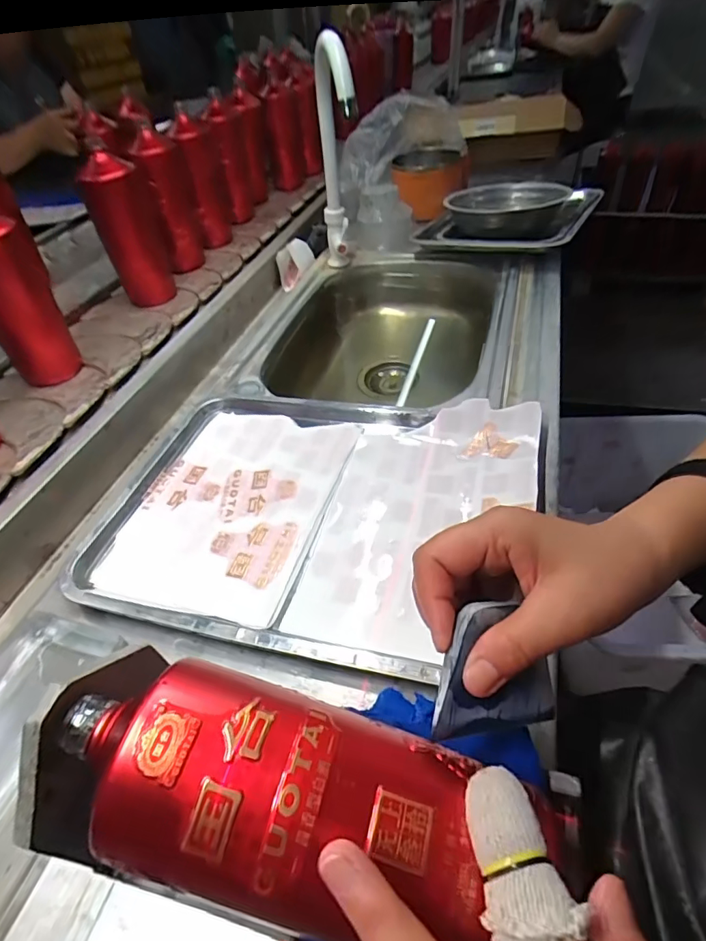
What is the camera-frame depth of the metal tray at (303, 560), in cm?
45.7
